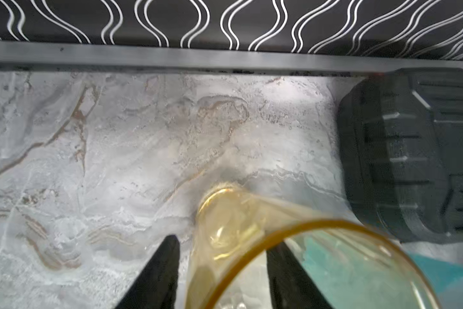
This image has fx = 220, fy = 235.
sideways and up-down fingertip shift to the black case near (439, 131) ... 0.177 m right, then 0.002 m up
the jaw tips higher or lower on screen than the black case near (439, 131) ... lower
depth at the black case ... 0.178 m
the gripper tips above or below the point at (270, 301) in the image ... above
